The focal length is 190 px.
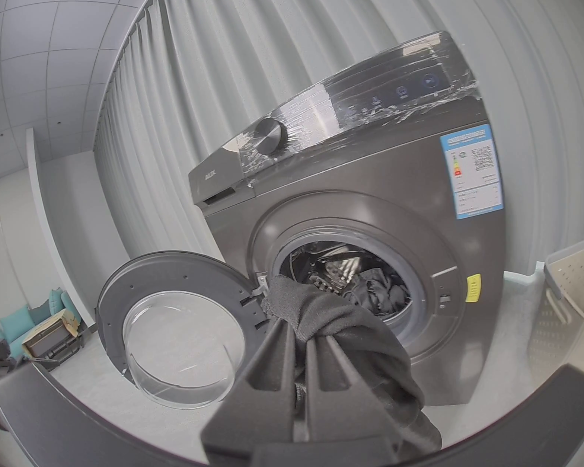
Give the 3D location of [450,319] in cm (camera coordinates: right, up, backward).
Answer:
(27.7, -15.9, -26.9)

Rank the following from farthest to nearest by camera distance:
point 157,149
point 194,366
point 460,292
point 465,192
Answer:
point 157,149, point 194,366, point 460,292, point 465,192

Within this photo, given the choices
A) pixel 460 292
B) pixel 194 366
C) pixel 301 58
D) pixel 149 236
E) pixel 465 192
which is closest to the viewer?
pixel 465 192

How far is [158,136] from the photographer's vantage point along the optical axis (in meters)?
1.244

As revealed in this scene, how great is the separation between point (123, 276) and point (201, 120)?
103.9cm

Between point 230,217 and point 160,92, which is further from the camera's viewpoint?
point 160,92

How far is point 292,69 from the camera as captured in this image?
2.211 feet

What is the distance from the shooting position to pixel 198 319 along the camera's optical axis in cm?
41.3

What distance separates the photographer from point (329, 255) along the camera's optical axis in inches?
27.95

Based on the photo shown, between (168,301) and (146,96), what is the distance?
5.938 ft

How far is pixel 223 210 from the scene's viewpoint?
1.408 feet

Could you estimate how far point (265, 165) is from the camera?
1.017ft

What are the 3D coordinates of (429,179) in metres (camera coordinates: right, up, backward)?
(0.176, 0.065, -0.208)

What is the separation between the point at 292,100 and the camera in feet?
0.827

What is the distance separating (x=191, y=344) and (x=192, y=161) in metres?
1.109

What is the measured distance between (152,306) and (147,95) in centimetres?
178.3

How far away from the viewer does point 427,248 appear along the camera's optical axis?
0.823 ft

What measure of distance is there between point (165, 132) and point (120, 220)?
2.519 metres

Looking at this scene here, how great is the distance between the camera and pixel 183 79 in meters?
0.929

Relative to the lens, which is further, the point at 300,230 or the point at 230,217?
the point at 230,217

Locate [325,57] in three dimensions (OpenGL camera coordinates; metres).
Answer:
(0.129, 0.684, -0.567)

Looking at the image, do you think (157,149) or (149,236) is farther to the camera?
(149,236)

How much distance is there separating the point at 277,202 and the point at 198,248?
1407 mm
